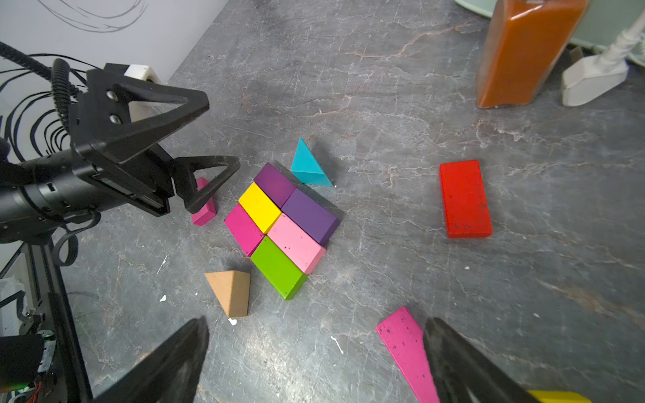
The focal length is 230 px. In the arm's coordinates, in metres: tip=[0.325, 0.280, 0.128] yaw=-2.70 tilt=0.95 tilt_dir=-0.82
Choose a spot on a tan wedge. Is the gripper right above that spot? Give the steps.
Tan wedge: pixel (230, 291)
Where the gripper would land: (370, 320)
Gap right in the picture ≈ -0.128 m
Gap up in the picture ≈ 0.021 m
Picture right, in the arm's axes = (cos(yaw), sin(yaw)) = (cos(-2.70), sin(-2.70)) = (-0.904, -0.427)
Picture up, in the arm's axes = (-sin(yaw), cos(yaw)) = (0.427, -0.904)
Move = gap right × picture right + gap up × picture up = -0.128 × (-0.904, -0.427) + 0.021 × (0.427, -0.904) = (0.125, 0.036) m
Target = tip + move = (0.325, 0.280) + (0.125, 0.036) = (0.450, 0.316) m
Distance to move = √(0.125² + 0.036²) = 0.130 m
Lined up (within 0.02 m)? 0.130 ≥ 0.02, so no
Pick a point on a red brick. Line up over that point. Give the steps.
Red brick: pixel (464, 199)
Where the gripper would land: (370, 320)
Gap right in the picture ≈ 0.087 m
Gap up in the picture ≈ 0.086 m
Picture right, in the arm's axes = (cos(yaw), sin(yaw)) = (cos(-2.70), sin(-2.70)) = (-0.904, -0.427)
Picture up, in the arm's axes = (-sin(yaw), cos(yaw)) = (0.427, -0.904)
Move = gap right × picture right + gap up × picture up = 0.087 × (-0.904, -0.427) + 0.086 × (0.427, -0.904) = (-0.042, -0.115) m
Target = tip + move = (0.325, 0.280) + (-0.042, -0.115) = (0.283, 0.165) m
Distance to move = √((-0.042)² + (-0.115)²) = 0.122 m
Lined up before moving (within 0.02 m)? 0.122 ≥ 0.02, so no
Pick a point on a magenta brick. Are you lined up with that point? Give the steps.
Magenta brick: pixel (204, 217)
Where the gripper would land: (370, 320)
Gap right in the picture ≈ -0.204 m
Gap up in the picture ≈ 0.109 m
Picture right, in the arm's axes = (cos(yaw), sin(yaw)) = (cos(-2.70), sin(-2.70)) = (-0.904, -0.427)
Picture up, in the arm's axes = (-sin(yaw), cos(yaw)) = (0.427, -0.904)
Move = gap right × picture right + gap up × picture up = -0.204 × (-0.904, -0.427) + 0.109 × (0.427, -0.904) = (0.231, -0.011) m
Target = tip + move = (0.325, 0.280) + (0.231, -0.011) = (0.556, 0.269) m
Distance to move = √(0.231² + (-0.011)²) = 0.231 m
Lined up (within 0.02 m)? 0.231 ≥ 0.02, so no
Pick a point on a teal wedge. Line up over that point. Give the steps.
Teal wedge: pixel (309, 167)
Where the gripper would land: (370, 320)
Gap right in the picture ≈ -0.045 m
Gap up in the picture ≈ 0.133 m
Picture right, in the arm's axes = (cos(yaw), sin(yaw)) = (cos(-2.70), sin(-2.70)) = (-0.904, -0.427)
Picture up, in the arm's axes = (-sin(yaw), cos(yaw)) = (0.427, -0.904)
Move = gap right × picture right + gap up × picture up = -0.045 × (-0.904, -0.427) + 0.133 × (0.427, -0.904) = (0.097, -0.101) m
Target = tip + move = (0.325, 0.280) + (0.097, -0.101) = (0.422, 0.179) m
Distance to move = √(0.097² + (-0.101)²) = 0.140 m
Lined up before moving (within 0.02 m)? 0.140 ≥ 0.02, so no
